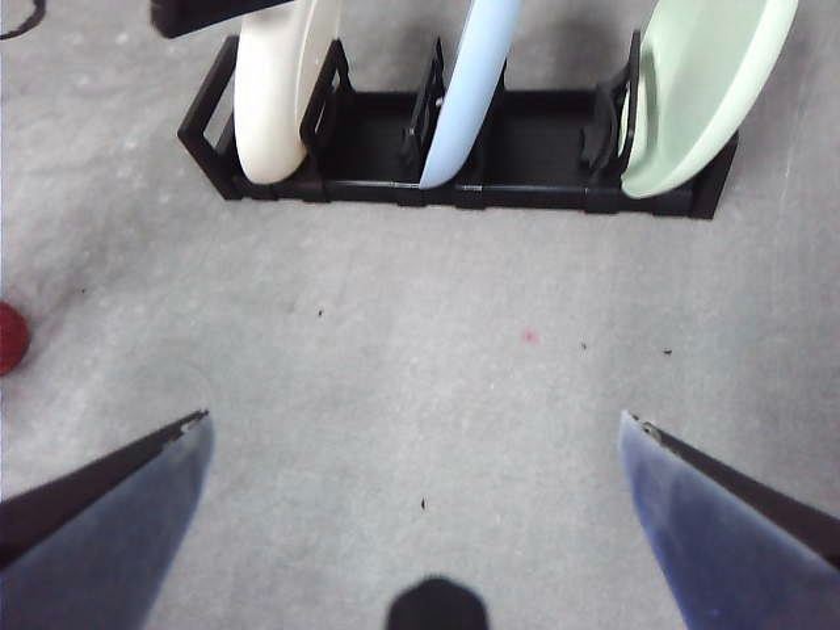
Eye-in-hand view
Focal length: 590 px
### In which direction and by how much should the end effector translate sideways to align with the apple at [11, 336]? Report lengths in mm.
Left by 318 millimetres.

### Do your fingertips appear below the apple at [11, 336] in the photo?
Yes.

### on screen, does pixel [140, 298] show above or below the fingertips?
Above.

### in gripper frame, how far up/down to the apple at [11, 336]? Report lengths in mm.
Down by 108 millimetres.

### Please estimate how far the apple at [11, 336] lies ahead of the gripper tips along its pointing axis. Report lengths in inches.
Approximately 11.8 inches.

